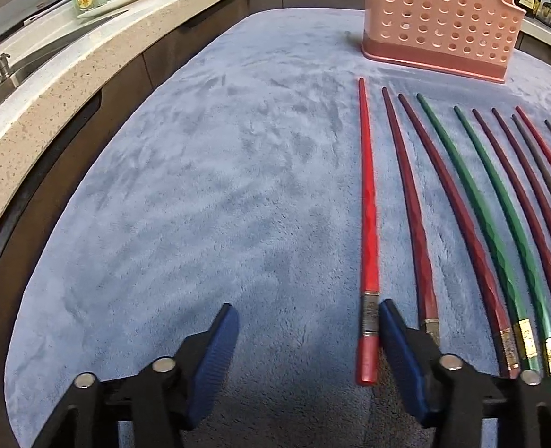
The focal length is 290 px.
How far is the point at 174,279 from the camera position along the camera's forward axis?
134 millimetres

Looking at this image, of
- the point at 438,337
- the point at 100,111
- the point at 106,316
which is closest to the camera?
the point at 438,337

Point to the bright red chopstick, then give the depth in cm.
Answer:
(366, 226), 14.0 cm

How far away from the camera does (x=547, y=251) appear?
0.113 metres

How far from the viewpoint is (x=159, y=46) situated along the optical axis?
0.317m

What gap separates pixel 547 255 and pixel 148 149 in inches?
10.83

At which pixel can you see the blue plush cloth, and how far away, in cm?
(209, 188), 16.6 cm

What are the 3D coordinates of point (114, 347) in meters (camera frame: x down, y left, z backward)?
(0.058, 0.079, -0.116)

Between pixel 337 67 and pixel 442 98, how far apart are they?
0.344 feet

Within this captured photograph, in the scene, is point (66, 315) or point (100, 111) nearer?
point (66, 315)

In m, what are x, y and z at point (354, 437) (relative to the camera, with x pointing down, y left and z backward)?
(0.082, -0.028, -0.086)

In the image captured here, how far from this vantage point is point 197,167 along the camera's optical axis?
0.586ft

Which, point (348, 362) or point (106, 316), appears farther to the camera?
point (106, 316)

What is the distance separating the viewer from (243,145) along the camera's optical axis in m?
0.187

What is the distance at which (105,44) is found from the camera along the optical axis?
0.210 meters

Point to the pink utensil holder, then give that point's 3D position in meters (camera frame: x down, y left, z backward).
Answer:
[438,2], at (-0.221, -0.151, -0.188)

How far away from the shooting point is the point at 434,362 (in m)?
0.067

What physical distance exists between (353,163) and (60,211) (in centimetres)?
24.4

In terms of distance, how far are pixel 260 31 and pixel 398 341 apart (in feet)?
1.348

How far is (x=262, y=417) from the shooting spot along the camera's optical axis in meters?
0.095
